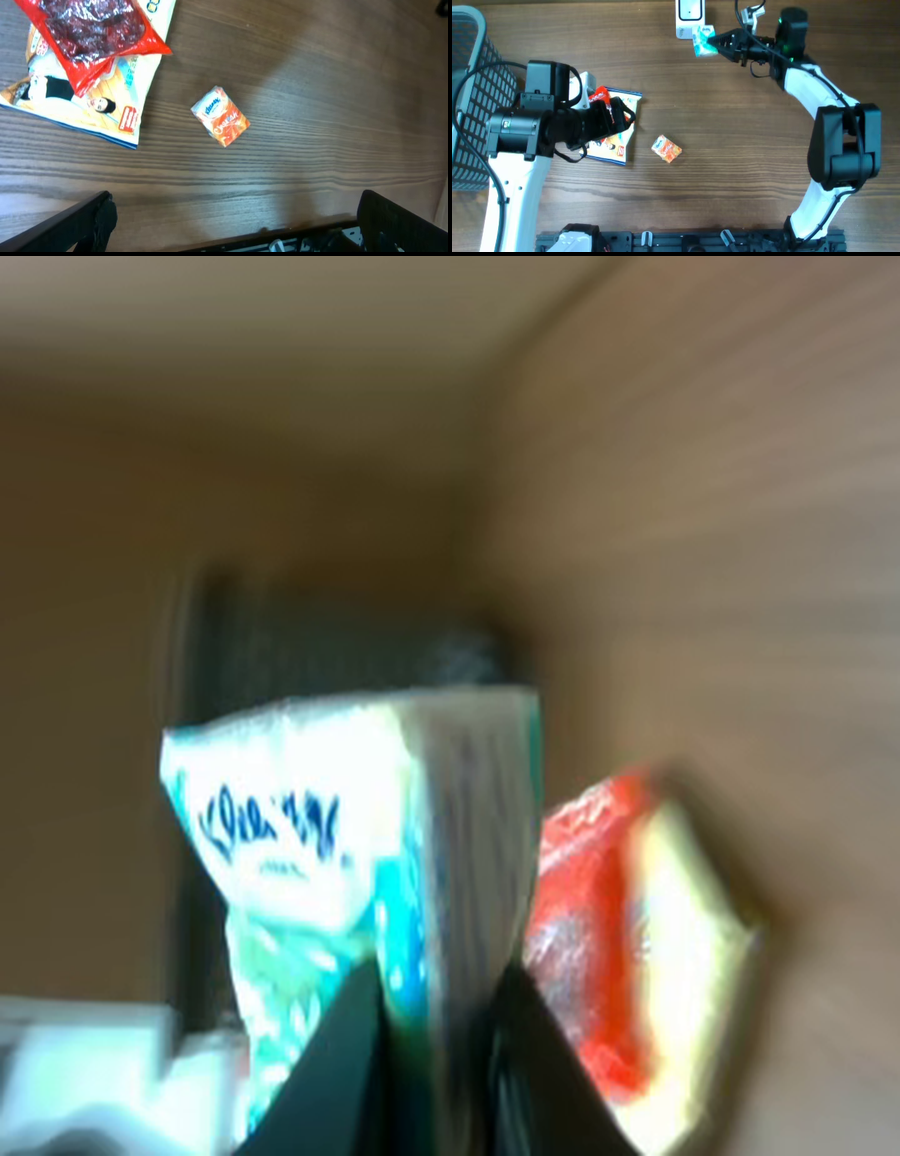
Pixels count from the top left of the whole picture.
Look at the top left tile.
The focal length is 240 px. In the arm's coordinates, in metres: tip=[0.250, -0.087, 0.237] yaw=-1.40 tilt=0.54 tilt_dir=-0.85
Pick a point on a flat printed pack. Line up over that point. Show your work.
Flat printed pack: pixel (87, 101)
Where the gripper would land: (147, 111)
Offset right in the picture ≈ -0.062 m
Offset up in the picture ≈ 0.022 m
Picture right, in the arm's axes = (cos(yaw), sin(yaw)) = (cos(-1.40), sin(-1.40)) = (0.170, -0.985)
Picture up, in the arm's axes = (-sin(yaw), cos(yaw)) = (0.985, 0.170)
Move = offset right · picture right + offset up · picture up = -0.062 · (0.170, -0.985) + 0.022 · (0.985, 0.170) = (0.011, 0.065) m
Goal = tip + move = (0.250, -0.087) + (0.011, 0.065) = (0.261, -0.022) m
Length of the move = √(0.011² + 0.065²) = 0.066 m
Already lined up (within 0.02 m)? 0.066 ≥ 0.02, so no
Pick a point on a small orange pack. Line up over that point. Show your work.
Small orange pack: pixel (221, 116)
Where the gripper would land: (147, 111)
Offset right in the picture ≈ 0.092 m
Offset up in the picture ≈ -0.008 m
Picture right, in the arm's axes = (cos(yaw), sin(yaw)) = (cos(-1.40), sin(-1.40)) = (0.170, -0.985)
Picture up, in the arm's axes = (-sin(yaw), cos(yaw)) = (0.985, 0.170)
Move = offset right · picture right + offset up · picture up = 0.092 · (0.170, -0.985) + (-0.008) · (0.985, 0.170) = (0.008, -0.092) m
Goal = tip + move = (0.250, -0.087) + (0.008, -0.092) = (0.258, -0.179) m
Length of the move = √(0.008² + (-0.092)²) = 0.092 m
Already lined up (within 0.02 m)? 0.092 ≥ 0.02, so no
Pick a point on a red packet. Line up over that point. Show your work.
Red packet: pixel (91, 27)
Where the gripper would land: (147, 111)
Offset right in the picture ≈ -0.052 m
Offset up in the picture ≈ 0.092 m
Picture right, in the arm's axes = (cos(yaw), sin(yaw)) = (cos(-1.40), sin(-1.40)) = (0.170, -0.985)
Picture up, in the arm's axes = (-sin(yaw), cos(yaw)) = (0.985, 0.170)
Move = offset right · picture right + offset up · picture up = -0.052 · (0.170, -0.985) + 0.092 · (0.985, 0.170) = (0.082, 0.067) m
Goal = tip + move = (0.250, -0.087) + (0.082, 0.067) = (0.332, -0.020) m
Length of the move = √(0.082² + 0.067²) = 0.106 m
Already lined up (within 0.02 m)? 0.106 ≥ 0.02, so no
